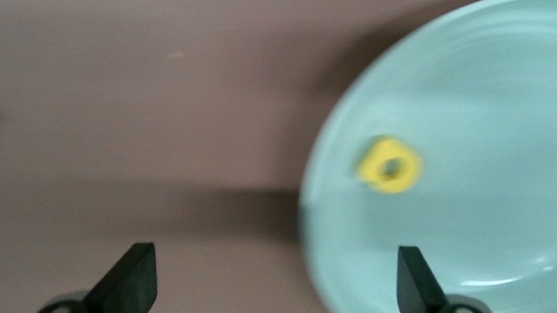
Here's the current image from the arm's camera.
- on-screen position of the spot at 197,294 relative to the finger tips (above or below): below
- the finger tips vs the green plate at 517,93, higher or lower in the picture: lower
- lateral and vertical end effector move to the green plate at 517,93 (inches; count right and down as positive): (4.3, -2.4)
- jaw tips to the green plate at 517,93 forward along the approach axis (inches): 1.3
